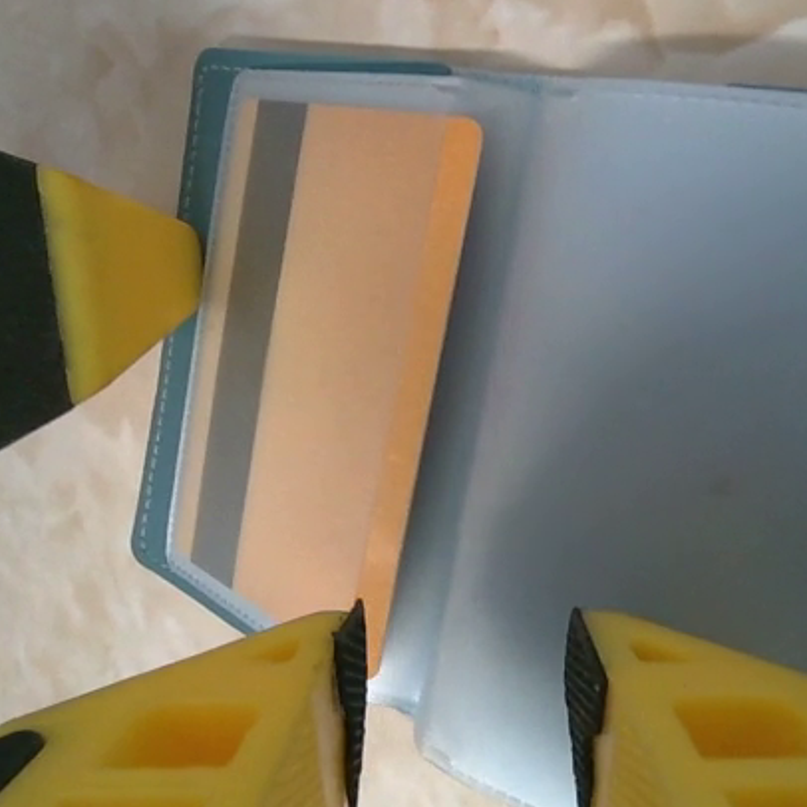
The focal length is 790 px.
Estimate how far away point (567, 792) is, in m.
0.107
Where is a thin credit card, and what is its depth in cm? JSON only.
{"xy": [344, 201], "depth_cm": 12.3}
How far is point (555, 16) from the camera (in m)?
0.113
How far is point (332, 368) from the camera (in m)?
0.125
